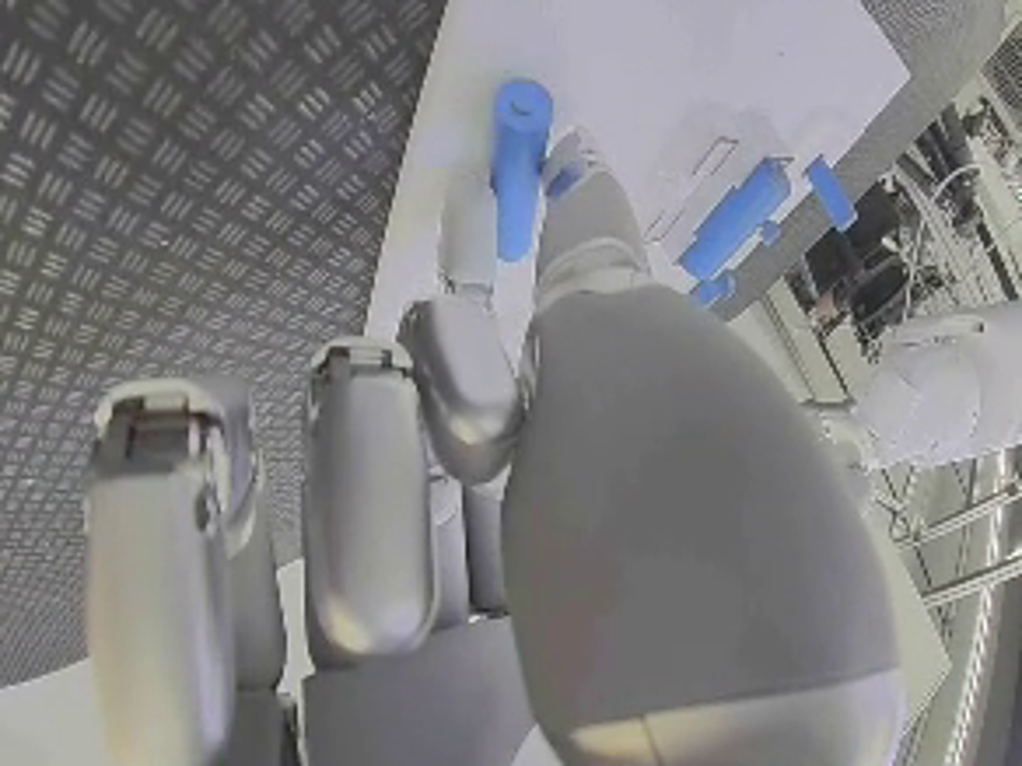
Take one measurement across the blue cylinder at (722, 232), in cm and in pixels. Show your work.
True size ~ 6.3 cm
Opposite edges: (687, 271), (783, 169)
Apparent size = sqrt((783 - 687)**2 + (271 - 169)**2) = 140 px
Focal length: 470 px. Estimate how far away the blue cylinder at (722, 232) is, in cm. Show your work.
Distance from the camera = focal length * true size / apparent size = 470 * 6.3 / 140 = 21.1 cm
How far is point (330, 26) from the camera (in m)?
0.08
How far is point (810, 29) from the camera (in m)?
0.16
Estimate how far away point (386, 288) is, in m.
0.15
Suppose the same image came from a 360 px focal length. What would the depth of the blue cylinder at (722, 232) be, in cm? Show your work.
Distance from the camera = focal length * true size / apparent size = 360 * 6.3 / 140 = 16.2 cm
